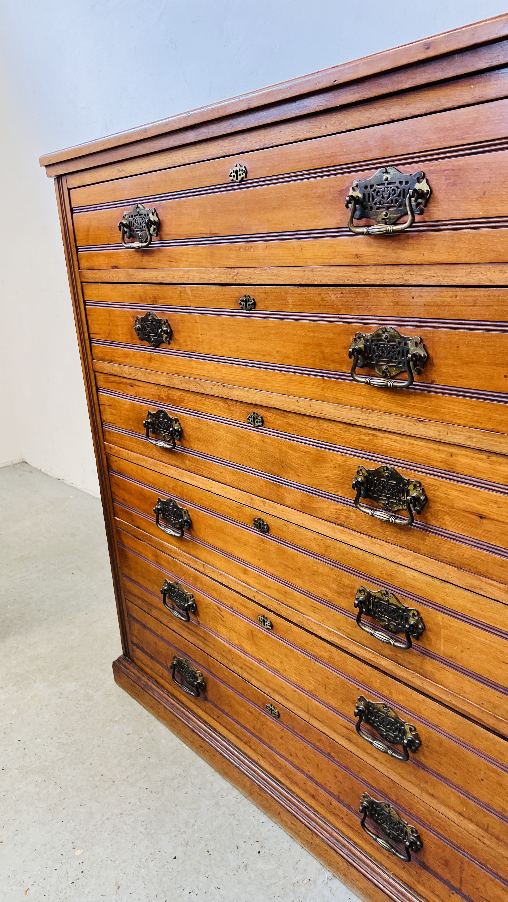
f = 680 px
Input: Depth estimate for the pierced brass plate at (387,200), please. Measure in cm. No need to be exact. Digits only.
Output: 78
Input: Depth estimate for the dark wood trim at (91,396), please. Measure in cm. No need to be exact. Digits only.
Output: 136
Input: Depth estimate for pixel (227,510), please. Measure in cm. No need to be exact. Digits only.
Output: 113
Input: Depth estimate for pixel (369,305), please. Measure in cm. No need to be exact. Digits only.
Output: 84
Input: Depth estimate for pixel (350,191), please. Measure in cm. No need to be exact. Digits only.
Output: 81
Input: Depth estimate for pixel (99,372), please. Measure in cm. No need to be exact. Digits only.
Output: 131
